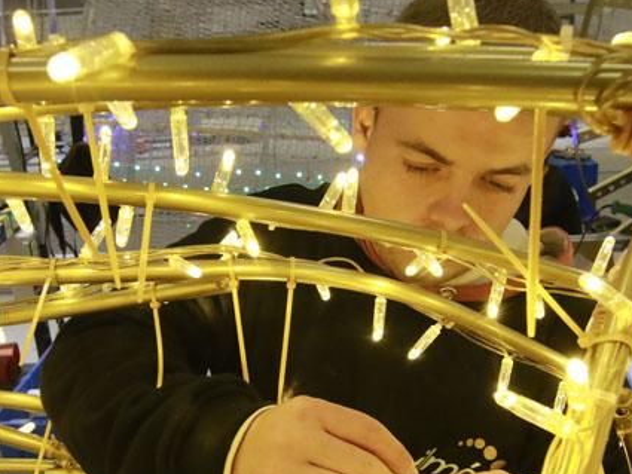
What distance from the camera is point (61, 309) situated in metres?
0.41

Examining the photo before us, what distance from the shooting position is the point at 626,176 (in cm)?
193

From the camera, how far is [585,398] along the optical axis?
28 cm

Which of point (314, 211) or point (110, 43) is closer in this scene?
point (110, 43)

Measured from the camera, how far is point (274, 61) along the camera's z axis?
8.2 inches

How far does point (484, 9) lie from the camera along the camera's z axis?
0.54 meters

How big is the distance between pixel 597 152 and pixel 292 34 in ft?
11.4

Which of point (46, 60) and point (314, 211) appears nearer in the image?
point (46, 60)

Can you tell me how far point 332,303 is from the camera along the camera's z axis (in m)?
0.67

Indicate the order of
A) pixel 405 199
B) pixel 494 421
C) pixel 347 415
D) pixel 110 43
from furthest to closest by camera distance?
pixel 494 421
pixel 405 199
pixel 347 415
pixel 110 43

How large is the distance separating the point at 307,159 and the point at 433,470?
1044 mm

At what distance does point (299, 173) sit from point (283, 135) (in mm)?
106

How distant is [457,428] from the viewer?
655mm

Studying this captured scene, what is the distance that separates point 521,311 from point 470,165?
10.2 inches

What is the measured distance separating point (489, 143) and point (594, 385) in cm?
26

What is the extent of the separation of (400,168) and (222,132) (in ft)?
3.22

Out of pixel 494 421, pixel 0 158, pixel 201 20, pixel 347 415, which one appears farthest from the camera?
pixel 0 158

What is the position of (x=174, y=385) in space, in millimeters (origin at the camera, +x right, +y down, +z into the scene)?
(-100, 106, 469)

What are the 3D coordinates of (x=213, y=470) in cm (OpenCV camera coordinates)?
(-6, 14, 40)

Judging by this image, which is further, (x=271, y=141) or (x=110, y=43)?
(x=271, y=141)

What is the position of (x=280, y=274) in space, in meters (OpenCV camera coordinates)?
(-0.02, 0.02, 0.41)

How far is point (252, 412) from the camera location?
1.36 ft

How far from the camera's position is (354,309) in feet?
2.18
